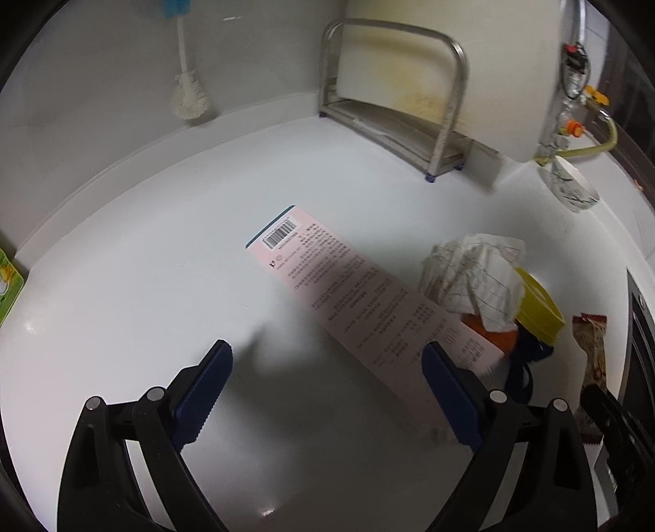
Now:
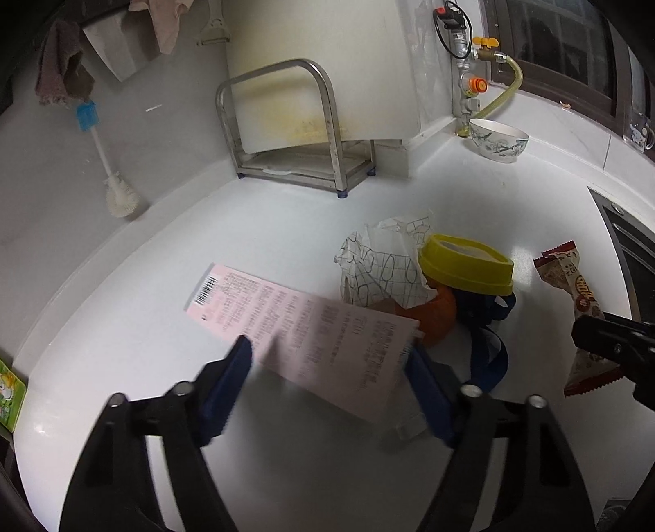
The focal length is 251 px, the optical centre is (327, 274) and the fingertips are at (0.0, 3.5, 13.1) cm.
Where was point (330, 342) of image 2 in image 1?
[418, 341]
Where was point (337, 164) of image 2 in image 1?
[441, 150]
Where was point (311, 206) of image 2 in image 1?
[398, 178]
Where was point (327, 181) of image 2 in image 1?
[421, 159]
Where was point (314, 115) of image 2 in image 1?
[434, 93]
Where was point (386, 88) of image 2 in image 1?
[519, 106]
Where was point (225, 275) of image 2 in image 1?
[308, 224]
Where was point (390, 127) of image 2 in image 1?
[509, 142]
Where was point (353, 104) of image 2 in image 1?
[481, 102]
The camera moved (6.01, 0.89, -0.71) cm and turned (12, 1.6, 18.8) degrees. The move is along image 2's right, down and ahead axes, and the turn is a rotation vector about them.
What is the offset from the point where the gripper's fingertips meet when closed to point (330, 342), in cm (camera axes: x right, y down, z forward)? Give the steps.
In image 1: (418, 341)
Lens distortion: small
Corrected for the turn = (418, 341) rotated by (-12, -1.6, -18.8) degrees = (443, 364)
Shift in x = 443 - 330 = 113 px
Pixels from centre = 443 - 327 = 116 px
Depth = (focal length * move right - pixels from centre * move ahead) / shift = (251 * 6.01 - 116 * (-0.71)) / 113 = (1508.51 - (-82.36)) / 113 = 1590.87 / 113 = 14.1 cm
Right of the camera = (x - centre x) * depth / focal length = (330 - 327) * 14.1 / 251 = 0.2 cm
Down from the camera = (y - centre y) * depth / focal length = (342 - 274) * 14.1 / 251 = 3.8 cm
Offset = (right, down, depth) - fingertips = (0.2, 3.8, 14.1) - (0.0, 3.5, 13.1) = (0.2, 0.3, 1.0) cm
Between the fingers? maybe
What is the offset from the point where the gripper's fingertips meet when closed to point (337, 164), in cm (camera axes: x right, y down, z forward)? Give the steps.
In image 1: (441, 150)
Lens distortion: too large to triangulate
Depth by eye ~ 25.2 cm
Right of the camera ~ 1.1 cm
Down from the camera ~ -11.8 cm
Offset = (right, down, depth) - fingertips = (1.1, -11.8, 25.2) - (0.0, 3.5, 13.1) = (1.1, -15.3, 12.1) cm
Between the fingers? no
